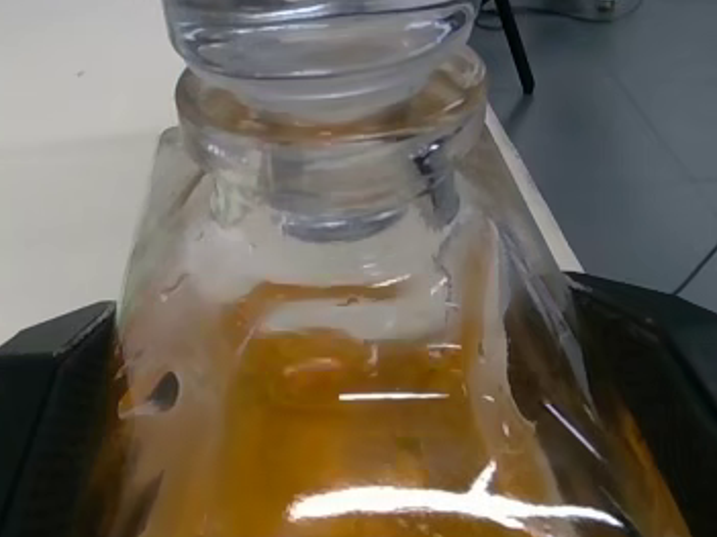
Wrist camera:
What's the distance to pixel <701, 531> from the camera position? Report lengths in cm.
7.0
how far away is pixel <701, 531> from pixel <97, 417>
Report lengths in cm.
5.5
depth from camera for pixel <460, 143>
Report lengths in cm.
8.6
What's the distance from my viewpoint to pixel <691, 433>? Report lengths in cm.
7.2
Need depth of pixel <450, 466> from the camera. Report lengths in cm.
7.4
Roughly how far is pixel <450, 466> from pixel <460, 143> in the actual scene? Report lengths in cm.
3.3
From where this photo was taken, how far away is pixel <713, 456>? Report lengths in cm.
6.9
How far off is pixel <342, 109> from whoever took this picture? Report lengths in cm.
7.6
